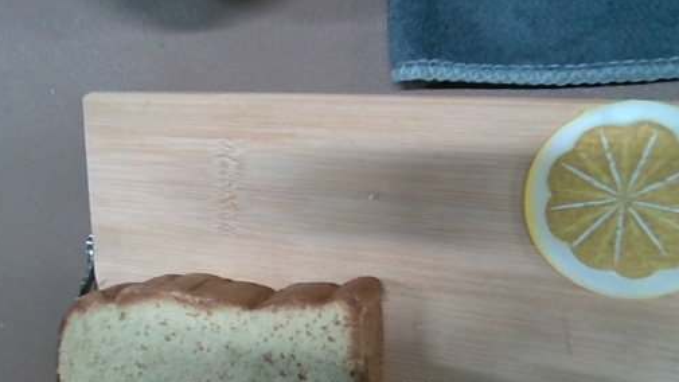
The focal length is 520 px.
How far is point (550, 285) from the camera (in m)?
0.165
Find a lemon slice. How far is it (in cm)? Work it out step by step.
Pixel: (636, 193)
Edges: (636, 101), (636, 297)
Apparent size = 297 − 101 = 196 px
Actual size ≈ 5.8 cm
Depth = focal length × actual size ÷ apparent size = 520 × 5.8 ÷ 196 = 15.4 cm
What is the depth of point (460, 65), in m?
0.165
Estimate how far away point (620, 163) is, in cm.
15.0
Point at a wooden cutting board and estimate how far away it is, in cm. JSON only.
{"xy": [274, 191], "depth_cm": 19.3}
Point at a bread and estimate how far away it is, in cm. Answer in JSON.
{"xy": [287, 361], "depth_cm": 18.4}
